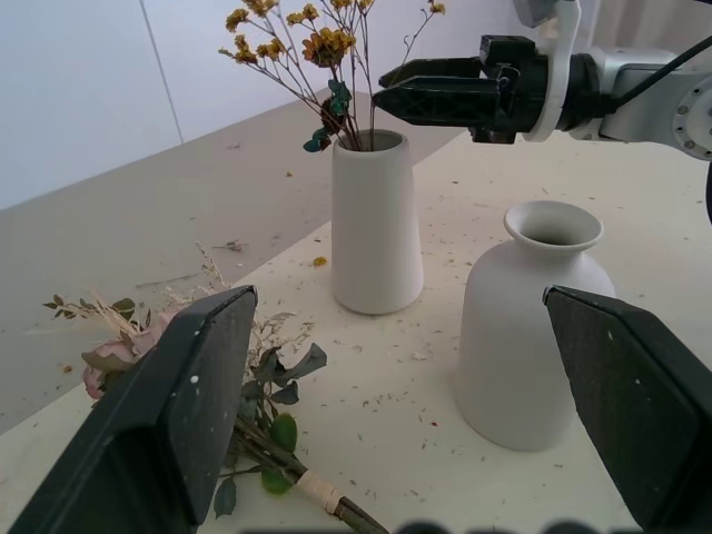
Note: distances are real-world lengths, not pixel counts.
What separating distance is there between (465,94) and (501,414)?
0.185 metres

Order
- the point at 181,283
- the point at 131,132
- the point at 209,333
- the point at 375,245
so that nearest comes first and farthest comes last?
1. the point at 209,333
2. the point at 375,245
3. the point at 181,283
4. the point at 131,132

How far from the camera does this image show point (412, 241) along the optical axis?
34.5 cm

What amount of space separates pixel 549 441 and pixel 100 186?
2.063 feet

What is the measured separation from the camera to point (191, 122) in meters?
0.737

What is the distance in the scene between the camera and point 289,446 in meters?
0.244

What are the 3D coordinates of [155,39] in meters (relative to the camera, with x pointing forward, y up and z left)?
(0.645, 0.343, 0.299)

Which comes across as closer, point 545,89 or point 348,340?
point 545,89

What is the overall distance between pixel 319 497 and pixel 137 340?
5.05 inches

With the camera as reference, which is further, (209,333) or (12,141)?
(12,141)

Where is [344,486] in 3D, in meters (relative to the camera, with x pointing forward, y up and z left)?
(0.250, -0.125, 0.007)

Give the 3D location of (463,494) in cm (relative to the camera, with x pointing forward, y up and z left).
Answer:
(24.2, -12.5, -6.0)

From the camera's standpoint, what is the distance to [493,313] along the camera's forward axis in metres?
0.223

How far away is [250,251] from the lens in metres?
0.452

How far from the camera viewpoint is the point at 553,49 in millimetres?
249

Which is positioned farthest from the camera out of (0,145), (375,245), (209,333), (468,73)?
(0,145)

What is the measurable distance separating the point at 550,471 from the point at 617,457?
0.203 m

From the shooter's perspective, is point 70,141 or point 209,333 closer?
point 209,333

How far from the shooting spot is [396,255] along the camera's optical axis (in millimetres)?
336

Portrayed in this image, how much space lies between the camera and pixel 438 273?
0.407 metres

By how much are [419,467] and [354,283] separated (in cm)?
14.5

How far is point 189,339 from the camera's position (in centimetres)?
7.0

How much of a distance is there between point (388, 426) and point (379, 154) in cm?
17.8
